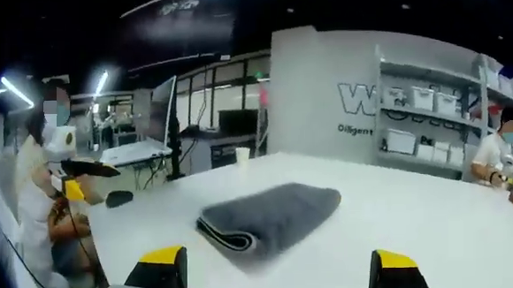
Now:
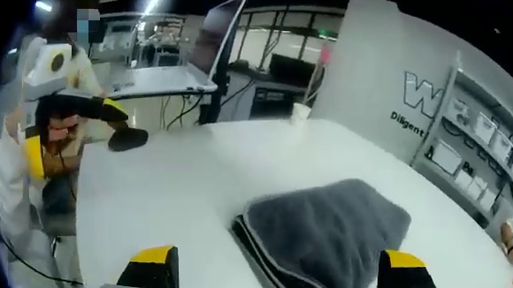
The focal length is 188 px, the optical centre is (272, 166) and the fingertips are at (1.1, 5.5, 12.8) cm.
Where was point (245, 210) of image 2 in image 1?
[201, 213]
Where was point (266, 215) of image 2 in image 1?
[215, 212]
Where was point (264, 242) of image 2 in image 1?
[214, 224]
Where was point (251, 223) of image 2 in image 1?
[206, 218]
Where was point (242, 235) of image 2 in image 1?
[202, 226]
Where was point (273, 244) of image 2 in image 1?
[221, 224]
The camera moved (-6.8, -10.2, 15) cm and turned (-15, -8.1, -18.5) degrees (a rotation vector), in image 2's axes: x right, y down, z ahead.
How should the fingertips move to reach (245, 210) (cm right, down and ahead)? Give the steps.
Same point in image 1: (201, 213)
Lens distortion: small
With the camera's turn undone = (201, 213) rotated by (15, 8.1, 18.5) degrees = (228, 143)
Parallax in y = 143 − 210 = -67 px
Pixels from centre = 143 − 166 = -23 px
Depth = (focal length × move down − pixels from centre × move ahead) / parallax = (188 × (-10.2) − (-23) × 15) / (-67) = (-1917.6 − (-345)) / (-67) = -1572.6 / (-67) = 23.5 cm
Right of the camera ≈ -3.6 cm
Down from the camera ≈ 5.8 cm
From the fingertips = (right, down, depth) − fingertips = (-3.6, 5.8, 23.5) − (1.1, 5.5, 12.8) = (-4.7, 0.3, 10.7) cm
Is that point where the fingertips would close? no
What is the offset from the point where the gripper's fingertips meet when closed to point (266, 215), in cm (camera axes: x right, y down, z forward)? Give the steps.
Same point in image 1: (215, 212)
Lens distortion: small
With the camera's turn undone = (215, 212) rotated by (15, 8.1, 18.5) degrees = (240, 147)
Parallax in y = 147 − 215 = -68 px
Pixels from centre = 147 − 166 = -19 px
Depth = (focal length × move down − pixels from centre × move ahead) / parallax = (188 × (-10.2) − (-19) × 15) / (-68) = (-1917.6 − (-285)) / (-68) = -1632.6 / (-68) = 24.0 cm
Right of the camera = (x − centre x) × depth / focal length = (266 − 272) × 24.0 / 188 = -0.8 cm
Down from the camera = (y − centre y) × depth / focal length = (215 − 166) × 24.0 / 188 = 6.3 cm
From the fingertips = (right, down, depth) − fingertips = (-0.8, 6.3, 24.0) − (1.1, 5.5, 12.8) = (-1.9, 0.8, 11.2) cm
Is that point where the fingertips would close? no
